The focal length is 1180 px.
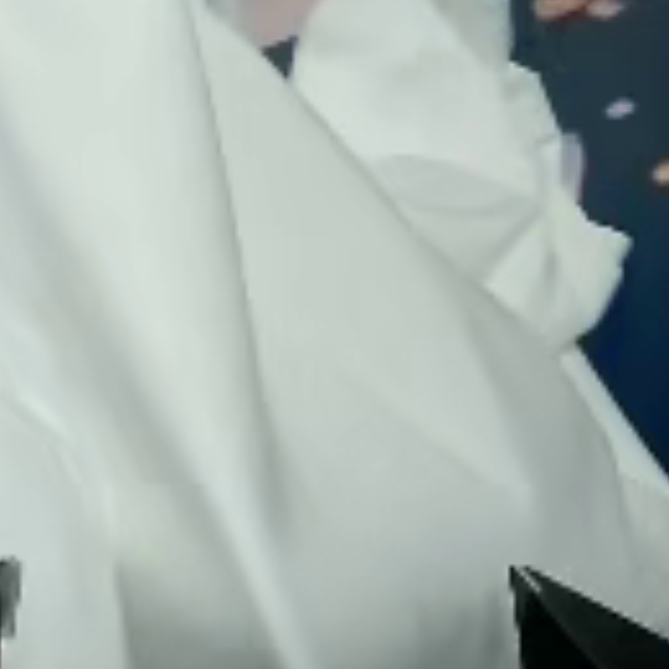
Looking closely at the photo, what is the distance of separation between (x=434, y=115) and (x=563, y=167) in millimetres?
56

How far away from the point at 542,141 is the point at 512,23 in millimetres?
74

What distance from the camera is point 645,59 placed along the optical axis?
1.609 ft

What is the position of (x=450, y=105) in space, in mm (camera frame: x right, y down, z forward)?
(46, -91, 489)

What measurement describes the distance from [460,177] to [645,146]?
0.227 ft

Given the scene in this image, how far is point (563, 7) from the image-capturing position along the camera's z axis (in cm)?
52.6

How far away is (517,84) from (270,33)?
0.144 meters

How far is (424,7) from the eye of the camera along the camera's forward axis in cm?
49.9

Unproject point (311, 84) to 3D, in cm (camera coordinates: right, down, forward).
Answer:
(-1.0, -10.1, 49.3)

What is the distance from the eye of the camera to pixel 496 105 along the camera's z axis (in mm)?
487

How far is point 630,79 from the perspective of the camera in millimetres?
487

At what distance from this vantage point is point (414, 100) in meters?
0.490

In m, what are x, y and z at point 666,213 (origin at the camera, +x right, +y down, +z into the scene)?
(0.118, -0.043, 0.440)

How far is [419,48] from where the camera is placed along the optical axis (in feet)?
1.627

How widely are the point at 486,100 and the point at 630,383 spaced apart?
144mm

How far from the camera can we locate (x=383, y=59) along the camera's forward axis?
19.52 inches

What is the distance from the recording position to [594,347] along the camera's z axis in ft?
1.362
